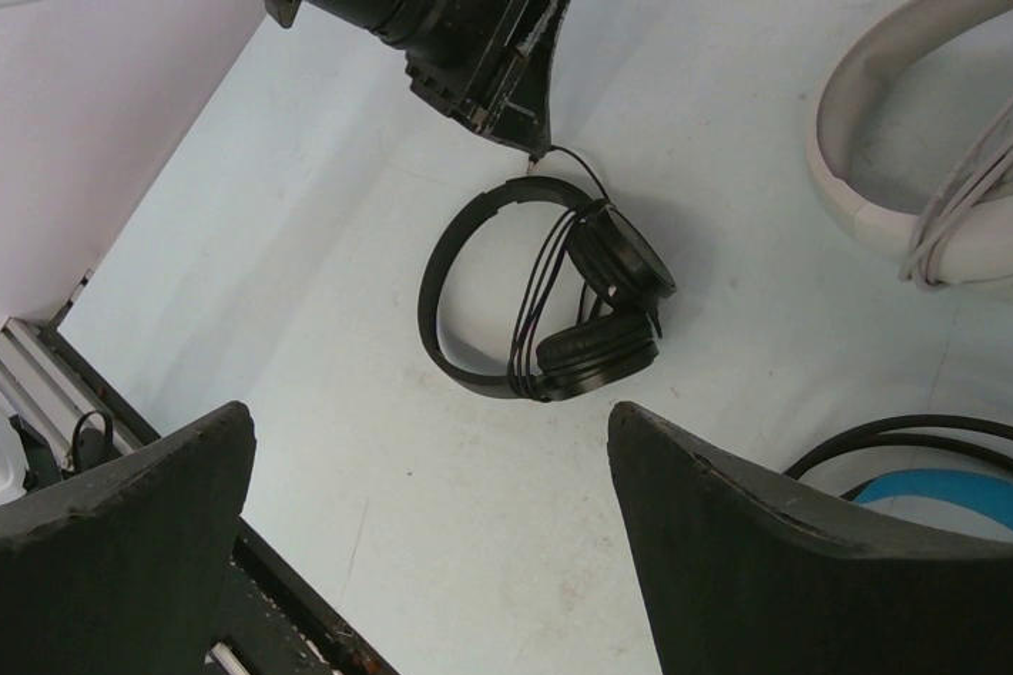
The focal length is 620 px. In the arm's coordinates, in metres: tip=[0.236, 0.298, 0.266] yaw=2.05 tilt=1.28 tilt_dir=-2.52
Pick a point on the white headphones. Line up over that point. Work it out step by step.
White headphones: at (960, 245)
Spot straight below the gripper: (612, 509)
Error right in the image ≈ 0.180 m
Error up in the image ≈ 0.104 m
Image right, in the arm's axes = (cos(yaw), sin(yaw)) = (cos(2.05), sin(2.05)) = (-0.461, 0.887)
Image up, in the arm's axes = (-sin(yaw), cos(yaw)) = (-0.887, -0.461)
Move = error right * image right + error up * image up = 0.180 * (-0.461, 0.887) + 0.104 * (-0.887, -0.461) = (-0.175, 0.112) m
Goal = tip + move = (0.236, 0.298) + (-0.175, 0.112) = (0.061, 0.410) m
Distance to move = sqrt((-0.175)^2 + 0.112^2) = 0.208 m
Lined up already (within 0.02 m)? 0.208 >= 0.02, so no
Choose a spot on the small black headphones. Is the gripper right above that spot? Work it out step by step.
Small black headphones: at (604, 349)
Spot straight below the gripper: (612, 509)
Error right in the image ≈ 0.014 m
Error up in the image ≈ 0.079 m
Image right, in the arm's axes = (cos(yaw), sin(yaw)) = (cos(2.05), sin(2.05)) = (-0.461, 0.887)
Image up, in the arm's axes = (-sin(yaw), cos(yaw)) = (-0.887, -0.461)
Move = error right * image right + error up * image up = 0.014 * (-0.461, 0.887) + 0.079 * (-0.887, -0.461) = (-0.077, -0.024) m
Goal = tip + move = (0.236, 0.298) + (-0.077, -0.024) = (0.159, 0.274) m
Distance to move = sqrt((-0.077)^2 + (-0.024)^2) = 0.081 m
Lined up (within 0.02 m)? 0.081 >= 0.02, so no
